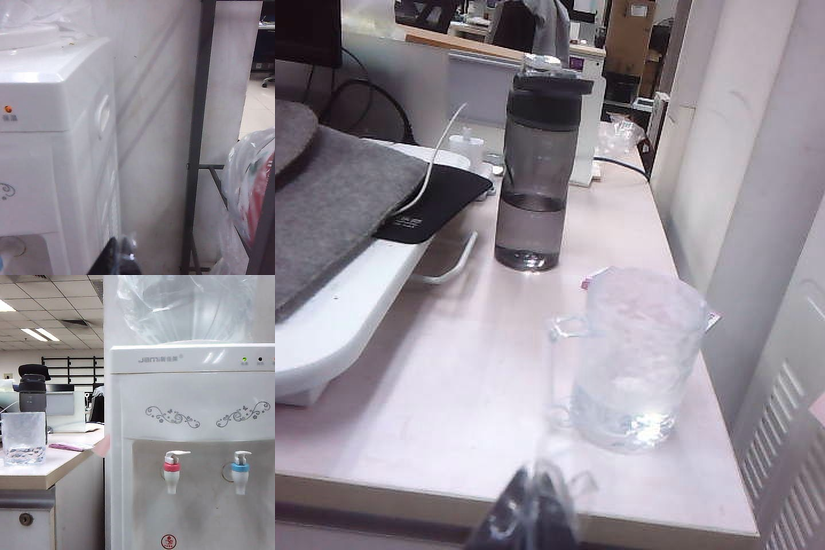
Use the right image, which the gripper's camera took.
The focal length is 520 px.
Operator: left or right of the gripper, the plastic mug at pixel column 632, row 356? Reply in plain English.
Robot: In this image, the plastic mug at pixel column 632, row 356 sits on the gripper's right.
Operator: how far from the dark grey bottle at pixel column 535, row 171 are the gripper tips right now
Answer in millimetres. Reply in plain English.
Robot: The Euclidean distance from the gripper fingertips to the dark grey bottle at pixel column 535, row 171 is 409 mm.
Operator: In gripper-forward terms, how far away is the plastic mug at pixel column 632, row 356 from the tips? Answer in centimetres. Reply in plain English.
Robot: Ignoring sideways offset, the plastic mug at pixel column 632, row 356 is ahead of the fingertips along the gripper's axis by 18.5 cm.
